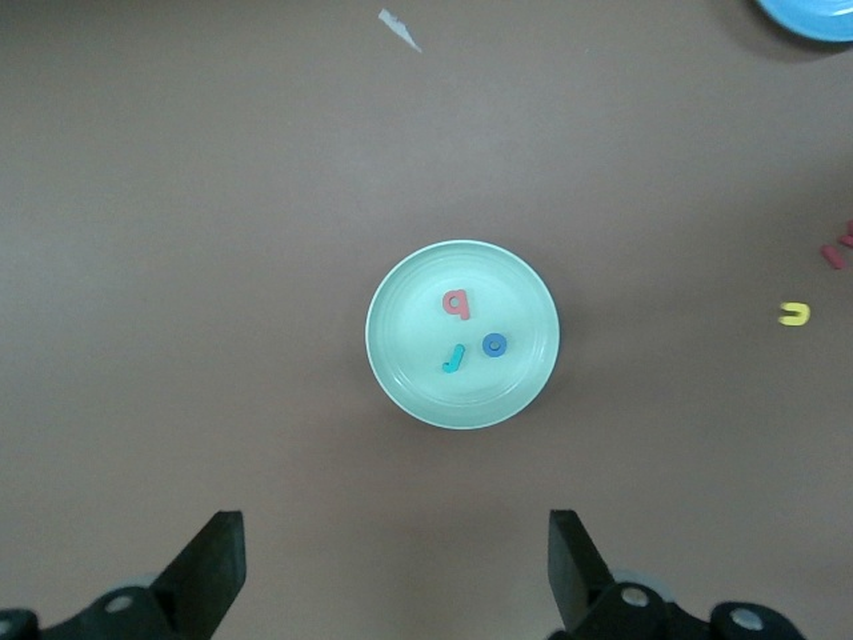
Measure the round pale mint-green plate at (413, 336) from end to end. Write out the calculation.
Physical size ≈ 19.7 cm
Edges: (395, 402), (529, 267)
Size in the image = sqrt((529 - 395)^2 + (402 - 267)^2) = 190 px
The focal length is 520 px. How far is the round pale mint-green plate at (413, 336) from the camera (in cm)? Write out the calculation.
Depth = focal length * physical size / size in the image = 520 * 19.7 / 190 = 53.9 cm
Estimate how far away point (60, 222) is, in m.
0.556
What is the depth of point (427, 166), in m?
0.523
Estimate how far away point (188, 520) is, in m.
0.615
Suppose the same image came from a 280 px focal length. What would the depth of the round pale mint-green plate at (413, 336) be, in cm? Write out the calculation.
Depth = focal length * physical size / size in the image = 280 * 19.7 / 190 = 29.0 cm
